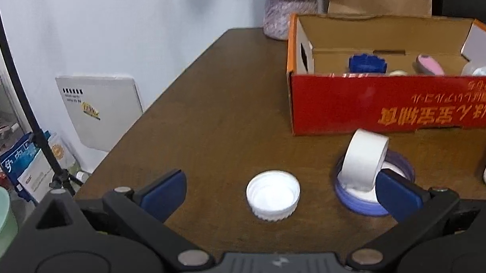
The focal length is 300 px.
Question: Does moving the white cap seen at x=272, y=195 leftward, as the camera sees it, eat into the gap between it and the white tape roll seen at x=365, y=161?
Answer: no

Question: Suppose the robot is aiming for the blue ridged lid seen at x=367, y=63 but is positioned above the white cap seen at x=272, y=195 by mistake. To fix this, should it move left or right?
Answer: right

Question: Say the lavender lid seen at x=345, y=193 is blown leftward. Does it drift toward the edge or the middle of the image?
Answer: the middle

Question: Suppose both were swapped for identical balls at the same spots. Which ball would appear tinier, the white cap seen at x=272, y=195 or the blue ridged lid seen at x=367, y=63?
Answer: the blue ridged lid

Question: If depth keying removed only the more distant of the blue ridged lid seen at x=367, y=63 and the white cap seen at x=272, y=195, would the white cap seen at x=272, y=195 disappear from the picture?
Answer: no

